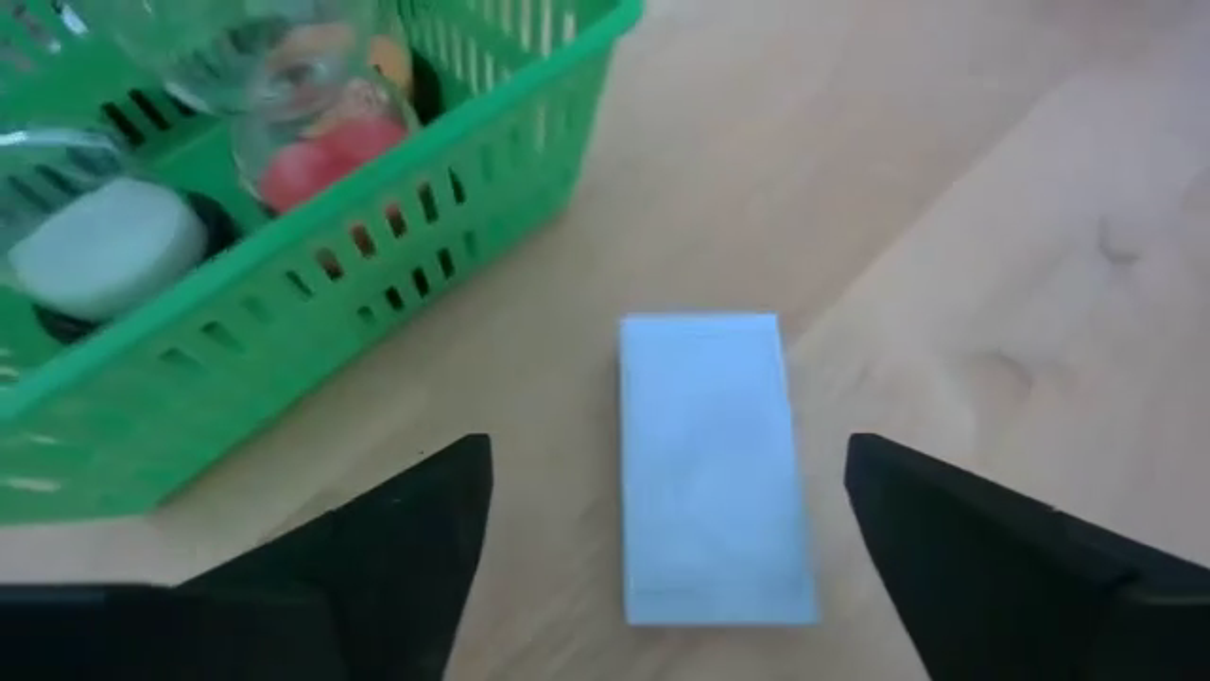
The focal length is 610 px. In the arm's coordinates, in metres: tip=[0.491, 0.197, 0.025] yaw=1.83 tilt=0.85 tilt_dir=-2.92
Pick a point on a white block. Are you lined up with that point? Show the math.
White block: pixel (715, 464)
Spot straight below the gripper: (663, 460)
Offset right in the picture ≈ 0.010 m
Offset up in the picture ≈ -0.001 m
Picture right, in the arm's axes = (cos(yaw), sin(yaw)) = (cos(1.83), sin(1.83)) = (-0.256, 0.967)
Picture up, in the arm's axes = (-sin(yaw), cos(yaw)) = (-0.967, -0.256)
Move = offset right × picture right + offset up × picture up = 0.010 × (-0.256, 0.967) + (-0.001) × (-0.967, -0.256) = (-0.002, 0.010) m
Goal = tip + move = (0.491, 0.197) + (-0.002, 0.010) = (0.489, 0.207) m
Length of the move = √((-0.002)² + 0.010²) = 0.010 m
Lined up (within 0.02 m)? 0.010 < 0.02, so yes
